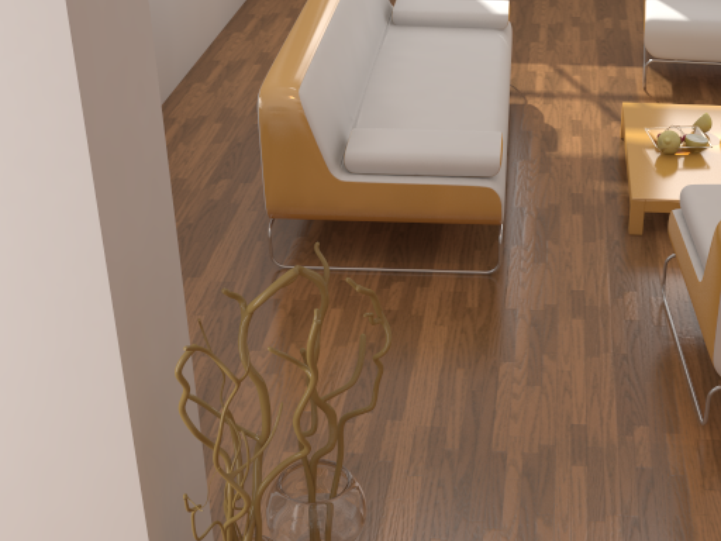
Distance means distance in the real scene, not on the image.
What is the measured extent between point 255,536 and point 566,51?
4680 millimetres

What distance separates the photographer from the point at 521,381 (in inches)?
148

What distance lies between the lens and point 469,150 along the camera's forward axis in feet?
14.0

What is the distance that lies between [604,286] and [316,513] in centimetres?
210

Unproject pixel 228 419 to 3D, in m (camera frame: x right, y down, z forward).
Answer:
(-0.23, 0.26, 2.21)

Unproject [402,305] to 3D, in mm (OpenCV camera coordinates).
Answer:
(141, 116, 4195)

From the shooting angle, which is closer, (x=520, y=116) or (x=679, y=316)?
(x=679, y=316)

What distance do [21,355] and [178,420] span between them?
40cm

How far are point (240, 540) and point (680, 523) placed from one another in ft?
4.33

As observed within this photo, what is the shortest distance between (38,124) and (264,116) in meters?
2.31

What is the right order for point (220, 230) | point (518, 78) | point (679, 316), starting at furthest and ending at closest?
point (518, 78)
point (220, 230)
point (679, 316)

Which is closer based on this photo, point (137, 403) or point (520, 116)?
point (137, 403)

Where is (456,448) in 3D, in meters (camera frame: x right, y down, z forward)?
(0.27, 0.50, 3.47)

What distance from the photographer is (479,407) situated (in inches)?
143

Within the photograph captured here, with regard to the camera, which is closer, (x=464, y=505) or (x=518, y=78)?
(x=464, y=505)

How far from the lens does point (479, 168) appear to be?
421cm

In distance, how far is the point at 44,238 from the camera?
198 centimetres

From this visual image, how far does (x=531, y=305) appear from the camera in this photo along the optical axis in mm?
4162

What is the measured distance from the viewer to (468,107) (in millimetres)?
4790

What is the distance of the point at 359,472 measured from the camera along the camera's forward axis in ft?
11.1

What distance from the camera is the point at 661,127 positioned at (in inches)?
197

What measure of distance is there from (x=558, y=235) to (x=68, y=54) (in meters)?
3.02

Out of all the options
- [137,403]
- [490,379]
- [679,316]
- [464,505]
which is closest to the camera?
[137,403]
